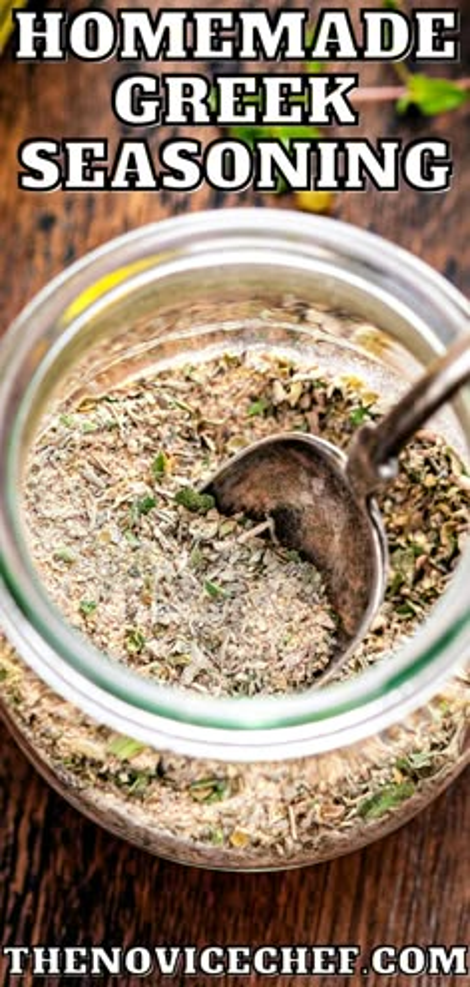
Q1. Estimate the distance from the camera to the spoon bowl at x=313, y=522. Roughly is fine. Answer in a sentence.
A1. The z-distance from the camera to the spoon bowl at x=313, y=522 is 47cm.

